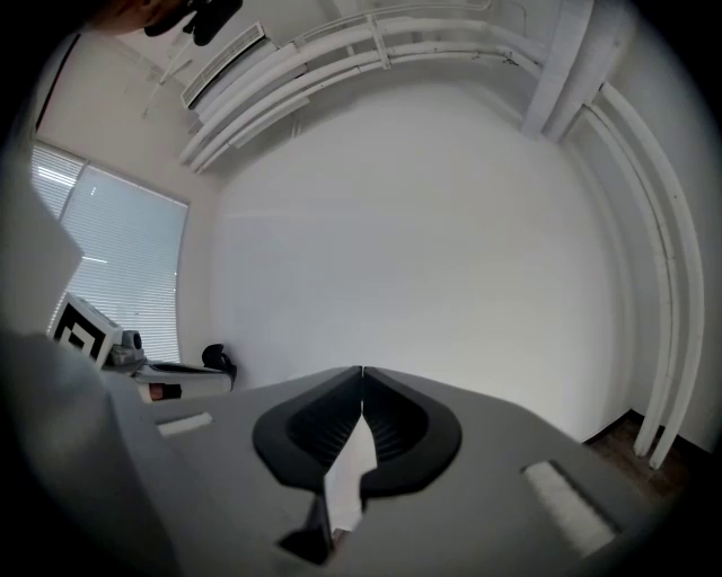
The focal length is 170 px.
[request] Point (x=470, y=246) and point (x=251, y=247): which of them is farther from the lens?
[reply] Point (x=251, y=247)
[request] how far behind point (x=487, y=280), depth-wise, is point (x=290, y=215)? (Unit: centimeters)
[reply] Around 31.3 cm
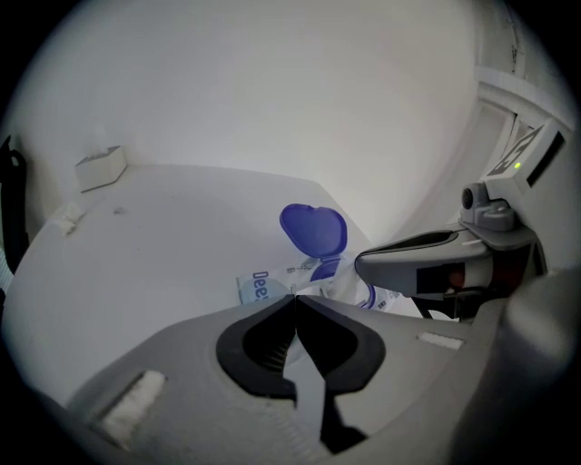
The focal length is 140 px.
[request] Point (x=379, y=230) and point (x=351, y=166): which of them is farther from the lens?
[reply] Point (x=379, y=230)
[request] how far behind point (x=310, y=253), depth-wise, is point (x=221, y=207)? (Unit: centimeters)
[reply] Around 8.0 cm
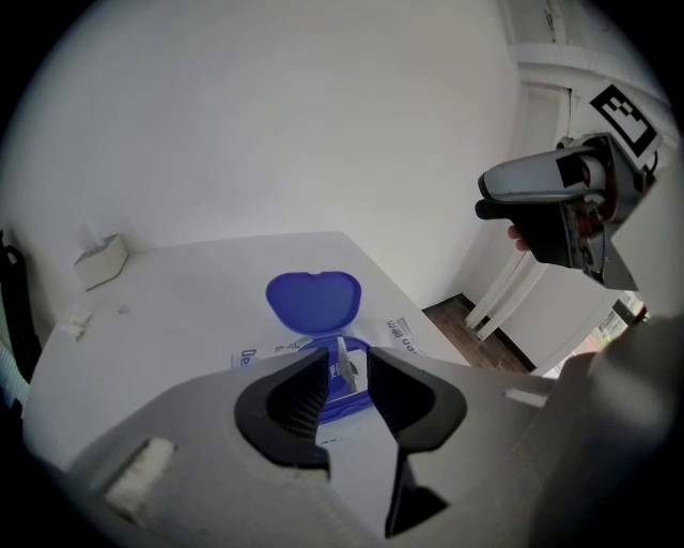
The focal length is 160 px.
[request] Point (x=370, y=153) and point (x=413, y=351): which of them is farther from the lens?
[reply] Point (x=370, y=153)
